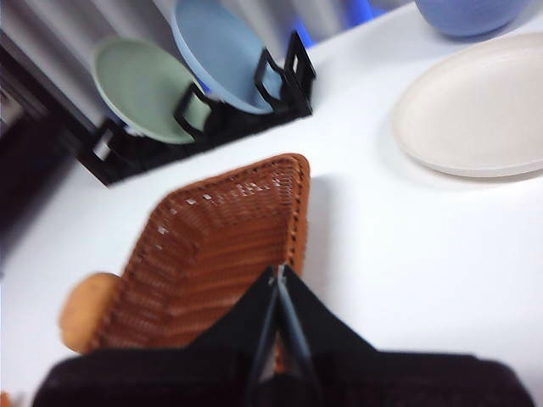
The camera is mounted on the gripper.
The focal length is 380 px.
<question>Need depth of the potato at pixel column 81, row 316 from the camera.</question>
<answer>I'd say 0.377 metres.</answer>
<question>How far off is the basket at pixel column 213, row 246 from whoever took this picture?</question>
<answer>0.428 metres, roughly.</answer>
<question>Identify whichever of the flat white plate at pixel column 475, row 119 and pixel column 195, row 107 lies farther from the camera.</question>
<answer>Probably pixel column 195, row 107.</answer>
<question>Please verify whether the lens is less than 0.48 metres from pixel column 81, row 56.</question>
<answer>No.</answer>
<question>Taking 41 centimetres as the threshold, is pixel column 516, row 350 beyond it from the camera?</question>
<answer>No.</answer>
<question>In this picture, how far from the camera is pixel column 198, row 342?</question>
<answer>I'd estimate 0.082 metres.</answer>
